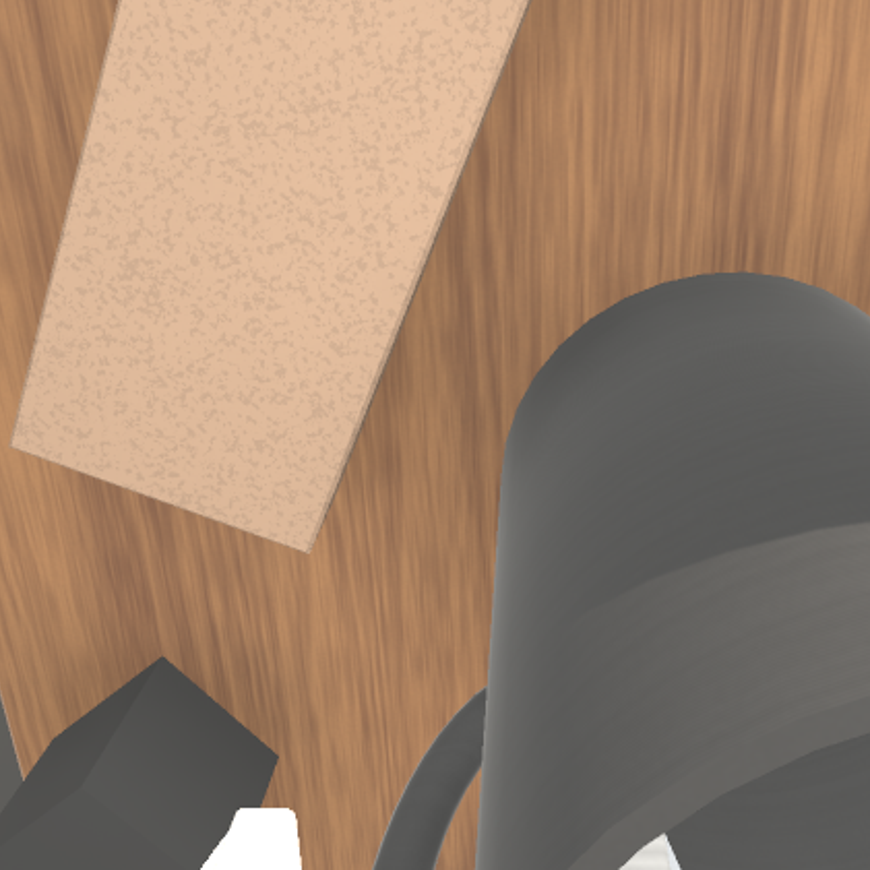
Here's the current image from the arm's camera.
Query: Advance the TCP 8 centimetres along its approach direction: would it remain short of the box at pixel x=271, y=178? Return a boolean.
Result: False
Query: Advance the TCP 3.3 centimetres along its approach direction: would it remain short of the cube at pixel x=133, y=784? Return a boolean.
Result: True
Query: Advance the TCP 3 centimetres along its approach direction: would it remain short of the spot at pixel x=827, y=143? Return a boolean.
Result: True
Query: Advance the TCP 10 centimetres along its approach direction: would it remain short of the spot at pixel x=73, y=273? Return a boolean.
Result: False
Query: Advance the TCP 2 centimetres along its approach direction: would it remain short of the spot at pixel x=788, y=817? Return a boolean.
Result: True
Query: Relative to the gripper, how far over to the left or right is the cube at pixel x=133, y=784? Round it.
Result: Left by 7 centimetres
